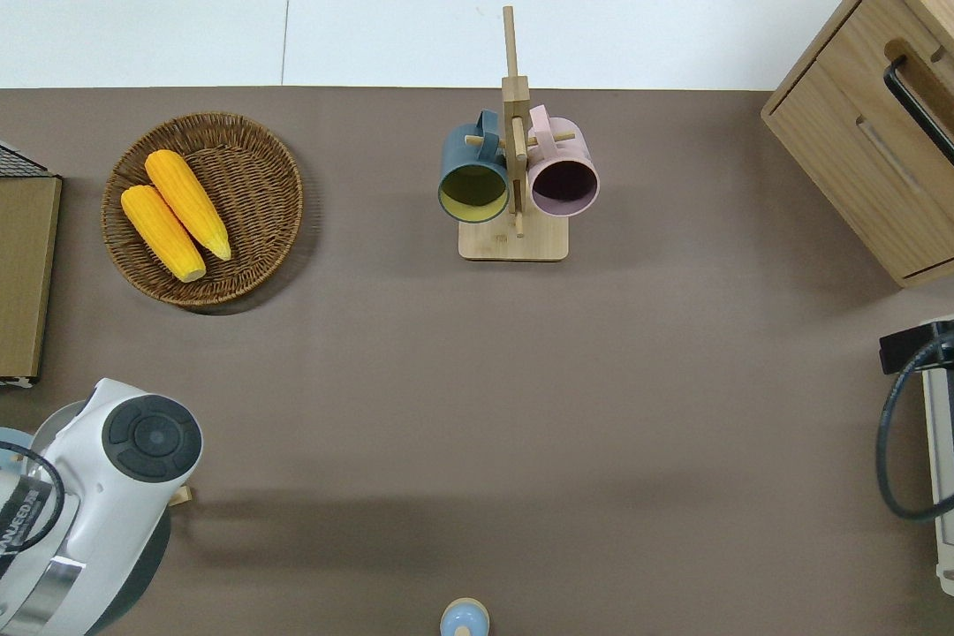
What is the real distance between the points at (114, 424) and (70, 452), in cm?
4.6
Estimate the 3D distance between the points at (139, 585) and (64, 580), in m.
0.051
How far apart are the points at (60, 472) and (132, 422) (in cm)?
7.6
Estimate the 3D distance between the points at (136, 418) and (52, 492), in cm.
7.5
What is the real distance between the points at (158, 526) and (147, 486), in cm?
5.3
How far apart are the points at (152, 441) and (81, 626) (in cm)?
12.8
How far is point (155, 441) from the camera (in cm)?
45.0
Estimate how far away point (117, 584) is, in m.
0.432
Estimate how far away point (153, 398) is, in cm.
46.7
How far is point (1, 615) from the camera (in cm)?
39.6
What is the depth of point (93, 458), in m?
0.428
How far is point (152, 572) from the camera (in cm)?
46.4
